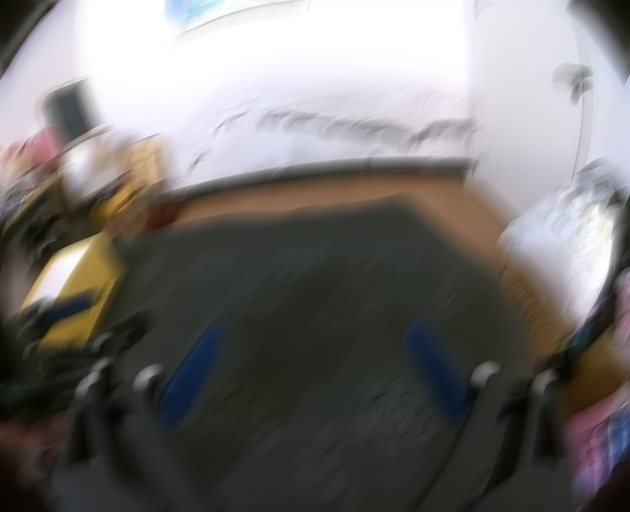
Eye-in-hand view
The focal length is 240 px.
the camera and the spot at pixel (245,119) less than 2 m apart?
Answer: Yes.
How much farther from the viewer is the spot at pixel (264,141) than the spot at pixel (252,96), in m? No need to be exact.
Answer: 0.2 m.
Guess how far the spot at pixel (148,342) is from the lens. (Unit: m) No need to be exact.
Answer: 0.3 m.
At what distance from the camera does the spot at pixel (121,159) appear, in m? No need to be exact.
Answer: 1.2 m.
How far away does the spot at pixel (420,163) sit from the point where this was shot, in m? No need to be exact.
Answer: 1.5 m.
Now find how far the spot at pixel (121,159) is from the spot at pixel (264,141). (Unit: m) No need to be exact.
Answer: 1.1 m.
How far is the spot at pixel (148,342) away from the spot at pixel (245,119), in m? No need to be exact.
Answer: 1.4 m.
